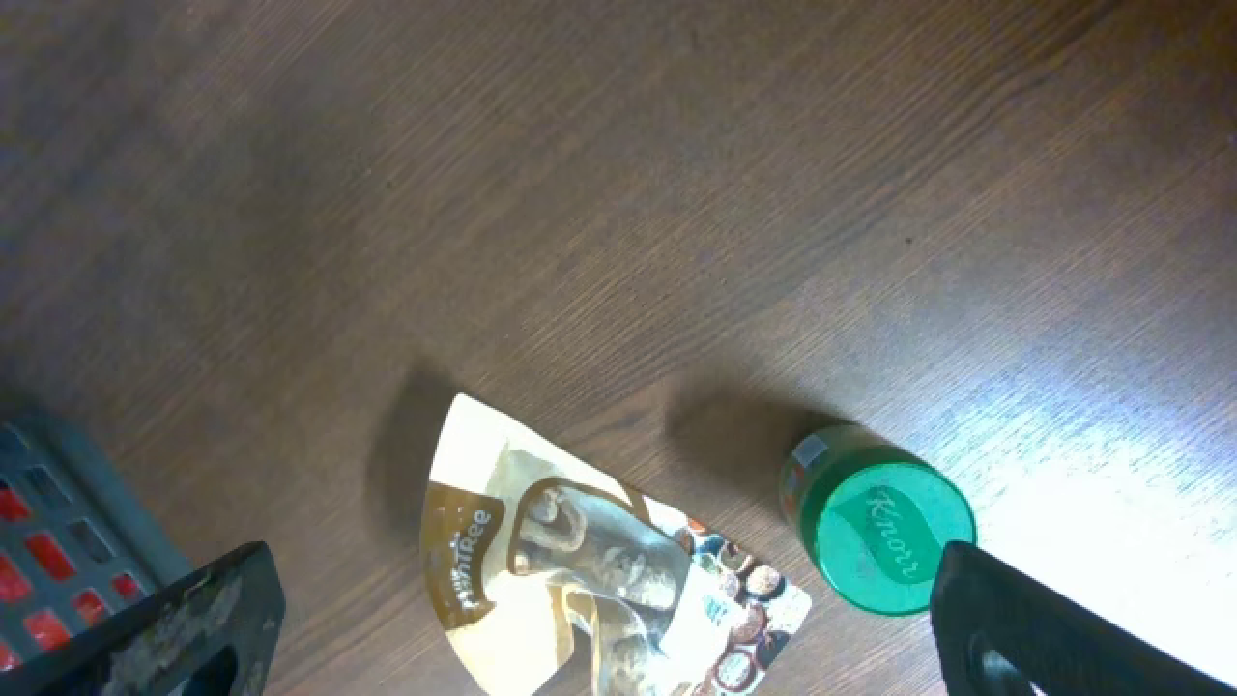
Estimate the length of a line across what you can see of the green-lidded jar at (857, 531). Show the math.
Actual size ≈ 6.0 cm
Endpoints: (826, 574), (913, 456)
Apparent size = √((913 − 826)² + (574 − 456)²) = 147 px
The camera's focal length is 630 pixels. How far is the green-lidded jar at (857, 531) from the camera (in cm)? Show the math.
Distance from the camera = focal length × actual size ÷ apparent size = 630 × 6.0 ÷ 147 = 25.7 cm
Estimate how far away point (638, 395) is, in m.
0.34
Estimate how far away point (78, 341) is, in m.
0.37
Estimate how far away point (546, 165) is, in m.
0.34
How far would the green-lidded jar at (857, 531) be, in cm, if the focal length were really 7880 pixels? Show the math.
Distance from the camera = focal length × actual size ÷ apparent size = 7880 × 6.0 ÷ 147 = 321.6 cm
